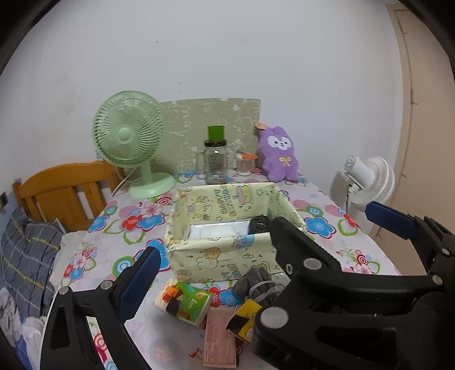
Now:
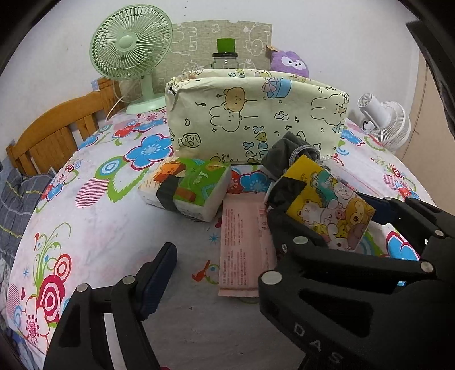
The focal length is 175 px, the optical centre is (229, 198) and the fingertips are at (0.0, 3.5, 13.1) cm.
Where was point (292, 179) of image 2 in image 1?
[241, 316]
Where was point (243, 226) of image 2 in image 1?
[217, 332]
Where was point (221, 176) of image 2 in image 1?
[205, 303]
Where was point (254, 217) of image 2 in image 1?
[225, 326]
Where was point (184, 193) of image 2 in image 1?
[183, 314]
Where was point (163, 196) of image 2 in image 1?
[170, 312]
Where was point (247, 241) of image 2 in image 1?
[219, 340]
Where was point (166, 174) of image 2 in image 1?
[170, 295]
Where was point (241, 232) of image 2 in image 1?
[216, 335]
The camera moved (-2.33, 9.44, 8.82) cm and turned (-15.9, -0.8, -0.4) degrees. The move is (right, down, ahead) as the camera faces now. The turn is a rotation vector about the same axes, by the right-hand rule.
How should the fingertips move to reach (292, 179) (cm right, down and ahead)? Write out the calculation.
Same point in image 1: (241, 316)
Lens distortion: too large to triangulate
Estimated depth: about 11.1 cm
Right of the camera: about 4.2 cm
Down from the camera: about -1.3 cm
From the fingertips = (right, down, depth) - fingertips = (4.2, -1.3, 11.1) - (0.0, 3.5, 13.1) = (4.2, -4.8, -2.0) cm
Between the fingers? no
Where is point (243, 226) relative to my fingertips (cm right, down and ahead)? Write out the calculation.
Same point in image 1: (217, 332)
Lens distortion: too large to triangulate
Estimated depth: about 12.8 cm
Right of the camera = (x - centre x) * depth / focal length = (243 - 229) * 12.8 / 175 = 1.0 cm
Down from the camera = (y - centre y) * depth / focal length = (226 - 198) * 12.8 / 175 = 2.0 cm
From the fingertips = (right, down, depth) - fingertips = (1.0, 2.0, 12.8) - (0.0, 3.5, 13.1) = (1.0, -1.5, -0.3) cm
Between the fingers? maybe
